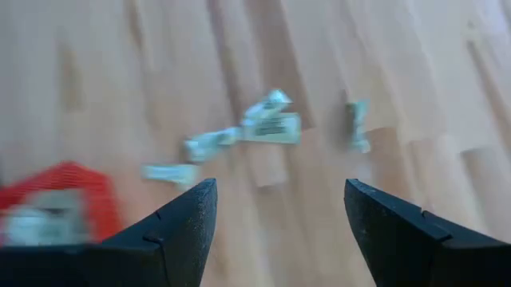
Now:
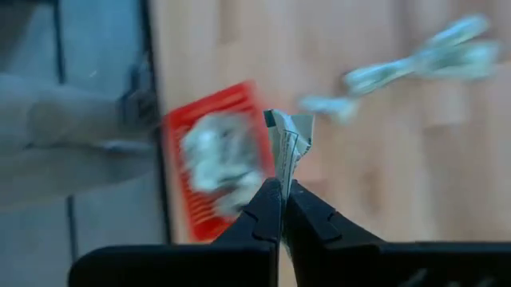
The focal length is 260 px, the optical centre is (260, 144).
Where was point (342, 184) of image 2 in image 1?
hidden
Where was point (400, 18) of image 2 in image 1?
[228, 90]
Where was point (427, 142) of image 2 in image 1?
[258, 202]
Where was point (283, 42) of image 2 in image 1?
[127, 110]
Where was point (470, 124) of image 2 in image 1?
[289, 184]
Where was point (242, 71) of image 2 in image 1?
[88, 138]
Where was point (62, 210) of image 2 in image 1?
out of view
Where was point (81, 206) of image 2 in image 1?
out of view
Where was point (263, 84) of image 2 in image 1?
[110, 152]
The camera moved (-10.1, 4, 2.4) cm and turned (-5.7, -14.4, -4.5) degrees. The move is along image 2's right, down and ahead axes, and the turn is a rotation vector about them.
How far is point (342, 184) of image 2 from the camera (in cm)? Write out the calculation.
Same point in image 1: hidden, so can't triangulate
Depth by eye ≈ 28.5 cm
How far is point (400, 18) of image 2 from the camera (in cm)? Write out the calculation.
Same point in image 1: (228, 90)
Lens distortion: small
Corrected for the turn = (228, 90) rotated by (5.7, 14.4, 4.5) degrees = (299, 62)
Shift in x = 299 - 400 = -101 px
Pixels from centre = 299 - 260 = 39 px
Depth = (focal length × move right - pixels from centre × move ahead) / shift = (260 × (-10.1) - 39 × 2.4) / (-101) = (-2626 - 93.6) / (-101) = -2719.6 / (-101) = 26.9 cm
